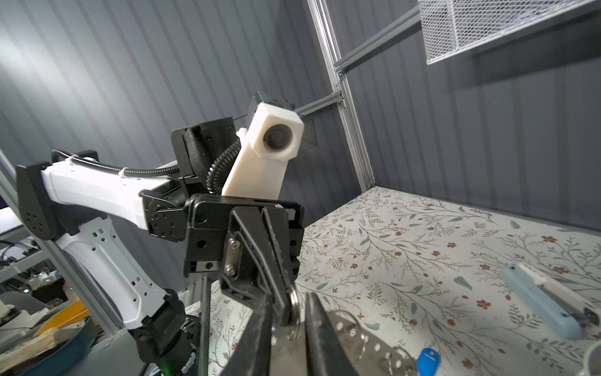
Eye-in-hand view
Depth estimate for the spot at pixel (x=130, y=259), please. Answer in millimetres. 402 millimetres or so.
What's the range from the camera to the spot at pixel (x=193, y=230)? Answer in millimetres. It's about 156 millimetres away.
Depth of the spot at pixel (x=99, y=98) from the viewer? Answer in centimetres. About 59.3 centimetres from the camera.
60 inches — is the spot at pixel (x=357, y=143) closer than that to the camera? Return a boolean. True
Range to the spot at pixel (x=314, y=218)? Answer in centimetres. Maybe 87.4 centimetres.
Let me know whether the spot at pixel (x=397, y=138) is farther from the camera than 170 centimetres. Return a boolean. False
